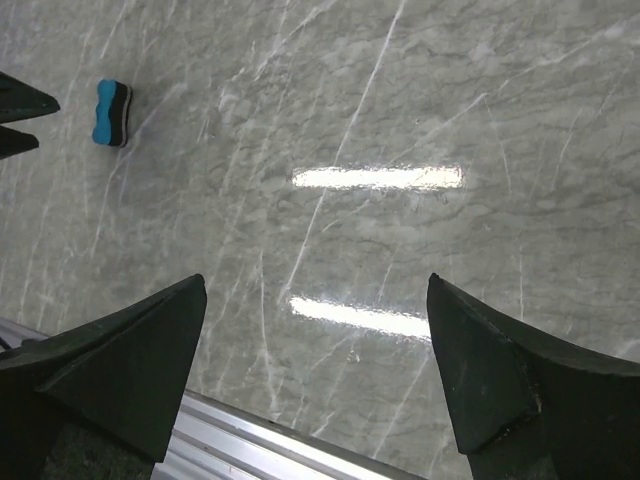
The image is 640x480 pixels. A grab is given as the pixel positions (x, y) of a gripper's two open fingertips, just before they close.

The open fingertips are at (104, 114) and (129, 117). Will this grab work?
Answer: Yes

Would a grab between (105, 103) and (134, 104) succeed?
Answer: Yes

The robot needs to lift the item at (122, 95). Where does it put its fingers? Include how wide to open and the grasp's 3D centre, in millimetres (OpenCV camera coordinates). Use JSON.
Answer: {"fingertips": [[115, 154], [123, 76]], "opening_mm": 89, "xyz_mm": [-240, -140, 448]}

